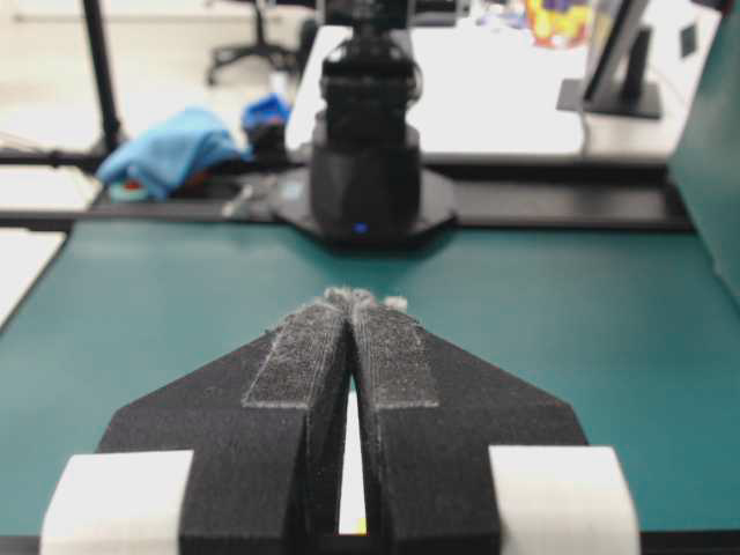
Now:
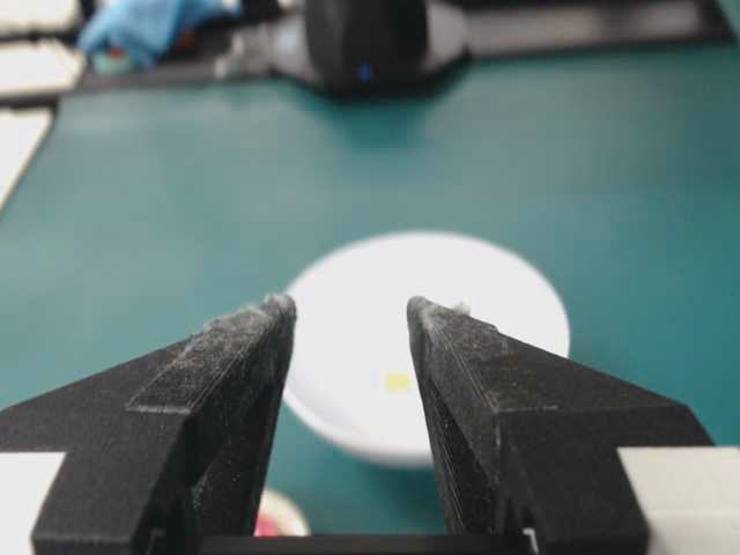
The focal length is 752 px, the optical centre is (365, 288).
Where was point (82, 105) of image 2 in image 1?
[95, 230]
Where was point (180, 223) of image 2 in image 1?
[177, 352]
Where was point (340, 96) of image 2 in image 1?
[336, 247]
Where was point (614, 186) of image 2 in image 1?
[580, 357]
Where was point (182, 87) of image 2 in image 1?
[190, 223]
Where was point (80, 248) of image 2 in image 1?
[80, 366]
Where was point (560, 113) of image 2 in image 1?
[534, 284]
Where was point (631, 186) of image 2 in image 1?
[595, 358]
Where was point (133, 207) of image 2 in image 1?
[134, 332]
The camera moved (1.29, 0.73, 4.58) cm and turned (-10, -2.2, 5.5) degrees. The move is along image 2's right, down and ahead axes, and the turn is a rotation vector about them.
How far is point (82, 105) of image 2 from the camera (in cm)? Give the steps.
Same point in image 1: (95, 230)
Lens distortion: small
Without the rotation = (95, 230) rotated by (10, 2.2, -5.5) degrees = (110, 122)
Shift in x = 110 - 82 = 28 px
Pixels from centre = 110 - 365 = -255 px
Depth = (focal length · move right - pixels from centre · move ahead) / shift = (752 · 1.29 - (-255) · 4.58) / 28 = (970.08 - (-1167.9)) / 28 = 2137.98 / 28 = 76.4 cm
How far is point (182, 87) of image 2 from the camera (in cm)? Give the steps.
Same point in image 1: (190, 223)
Lens distortion: small
Without the rotation = (190, 223) rotated by (10, 2.2, -5.5) degrees = (204, 105)
Shift in x = 204 - 182 = 22 px
Pixels from centre = 204 - 365 = -161 px
Depth = (focal length · move right - pixels from centre · move ahead) / shift = (752 · 1.29 - (-161) · 4.58) / 22 = (970.08 - (-737.38)) / 22 = 1707.46 / 22 = 77.6 cm
